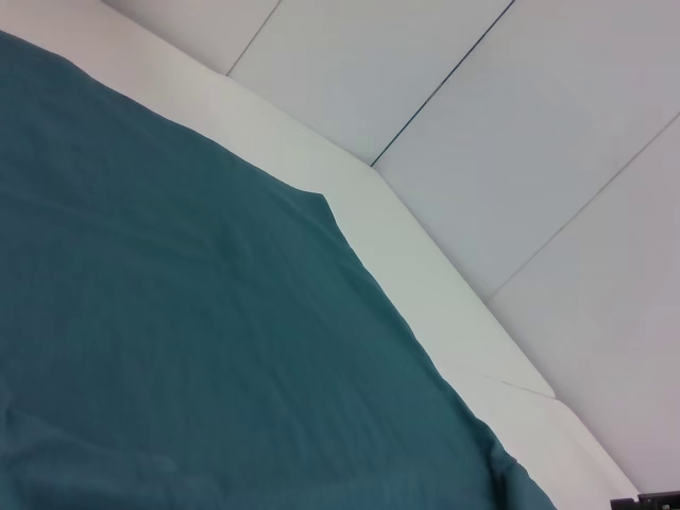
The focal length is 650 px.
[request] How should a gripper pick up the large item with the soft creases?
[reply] Pinch a fold gently and lift slowly
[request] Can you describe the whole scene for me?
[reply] A large piece of dark teal cloth is spread over a pale surface and fills much of the left and lower part of the view. Behind it are plain whitish panels separated by thin straight seams, and the view looks tilted. A small part of something black shows in the bottom right corner.
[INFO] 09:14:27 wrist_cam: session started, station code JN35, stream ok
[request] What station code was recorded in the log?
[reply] The station code recorded was JN35.
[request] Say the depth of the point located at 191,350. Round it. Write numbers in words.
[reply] Forty centimetres.
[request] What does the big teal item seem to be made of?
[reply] Soft woven or knit fabric
